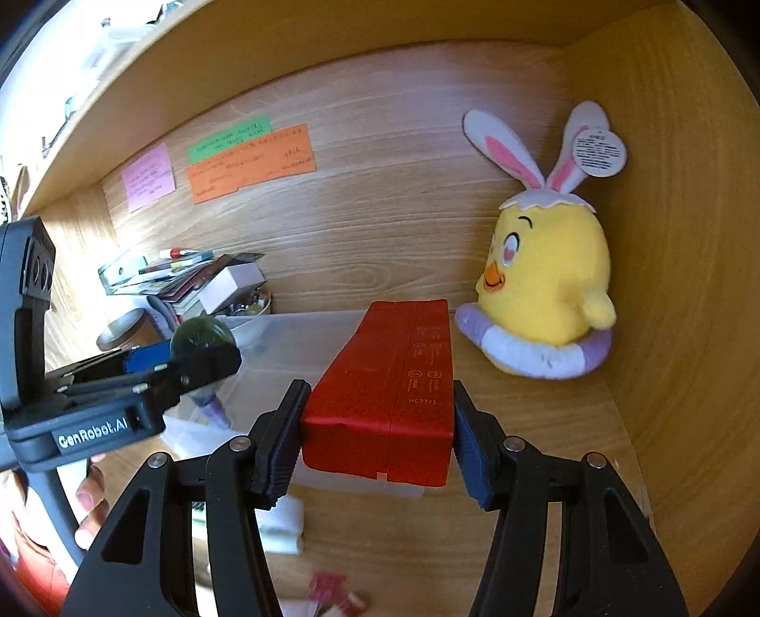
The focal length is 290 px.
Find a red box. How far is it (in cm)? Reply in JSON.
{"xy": [378, 414], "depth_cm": 9.4}
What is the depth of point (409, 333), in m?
0.154
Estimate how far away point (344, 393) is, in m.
0.106
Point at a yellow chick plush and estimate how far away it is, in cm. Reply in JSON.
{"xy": [545, 279], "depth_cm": 19.9}
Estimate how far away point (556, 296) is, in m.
0.195
